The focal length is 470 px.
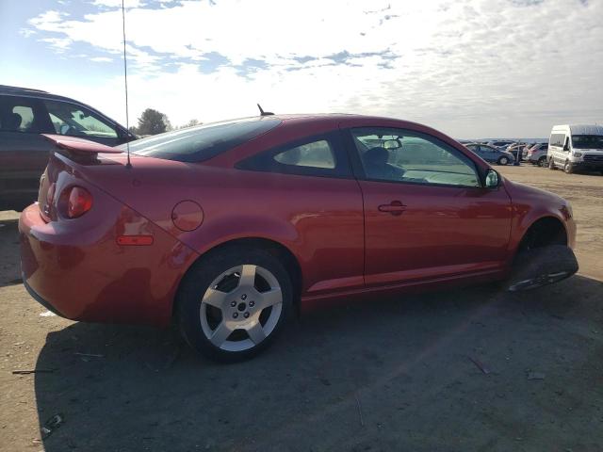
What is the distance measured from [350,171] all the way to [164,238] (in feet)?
4.45

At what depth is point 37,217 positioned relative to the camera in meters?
2.90

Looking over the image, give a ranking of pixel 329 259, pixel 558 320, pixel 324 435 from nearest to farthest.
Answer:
pixel 324 435, pixel 329 259, pixel 558 320

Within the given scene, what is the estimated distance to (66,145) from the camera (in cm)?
266

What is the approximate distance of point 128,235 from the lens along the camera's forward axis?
254 centimetres

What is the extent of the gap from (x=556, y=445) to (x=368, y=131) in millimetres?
2247

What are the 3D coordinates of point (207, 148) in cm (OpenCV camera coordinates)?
(-60, -50, 301)

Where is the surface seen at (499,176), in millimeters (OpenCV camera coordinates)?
(1667, -416, 3961)

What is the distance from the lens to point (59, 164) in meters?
2.85

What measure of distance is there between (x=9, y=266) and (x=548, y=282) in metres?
5.13

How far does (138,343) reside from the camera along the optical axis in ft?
10.4

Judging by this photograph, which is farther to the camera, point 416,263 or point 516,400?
point 416,263

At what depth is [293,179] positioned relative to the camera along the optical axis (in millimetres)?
3033

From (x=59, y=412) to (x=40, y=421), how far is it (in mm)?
95

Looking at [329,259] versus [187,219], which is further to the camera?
[329,259]

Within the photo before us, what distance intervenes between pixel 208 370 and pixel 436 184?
215 cm

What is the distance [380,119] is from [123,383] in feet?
8.27

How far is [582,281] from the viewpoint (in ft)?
15.3

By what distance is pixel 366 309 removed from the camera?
12.8 feet

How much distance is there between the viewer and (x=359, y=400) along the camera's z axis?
256 centimetres

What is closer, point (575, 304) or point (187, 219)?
point (187, 219)

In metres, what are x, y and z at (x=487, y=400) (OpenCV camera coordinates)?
(1.02, 0.96, 2.59)

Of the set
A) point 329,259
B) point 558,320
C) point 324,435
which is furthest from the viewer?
point 558,320
